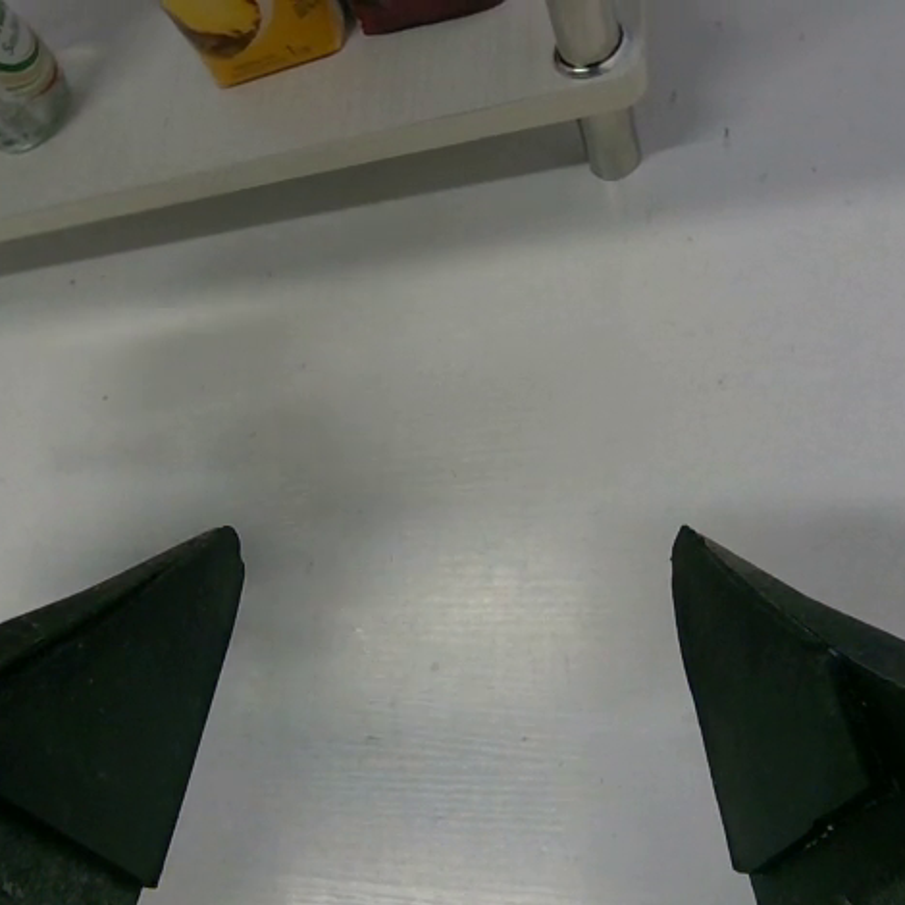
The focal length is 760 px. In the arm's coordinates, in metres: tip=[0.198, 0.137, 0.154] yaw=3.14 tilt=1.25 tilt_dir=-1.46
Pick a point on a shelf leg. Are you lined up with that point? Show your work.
Shelf leg: at (590, 37)
Going straight down, the gripper lands at: (603, 640)
Error right in the picture ≈ 0.022 m
Error up in the picture ≈ 0.214 m
Picture right, in the arm's axes = (cos(yaw), sin(yaw)) = (cos(3.14), sin(3.14)) = (-1.000, 0.002)
Picture up, in the arm's axes = (-sin(yaw), cos(yaw)) = (-0.002, -1.000)
Move = error right * picture right + error up * picture up = 0.022 * (-1.000, 0.002) + 0.214 * (-0.002, -1.000) = (-0.022, -0.214) m
Target = tip + move = (0.198, 0.137) + (-0.022, -0.214) = (0.176, -0.077) m
Distance to move = sqrt((-0.022)^2 + (-0.214)^2) = 0.215 m
Lined up (within 0.02 m)? 0.215 >= 0.02, so no
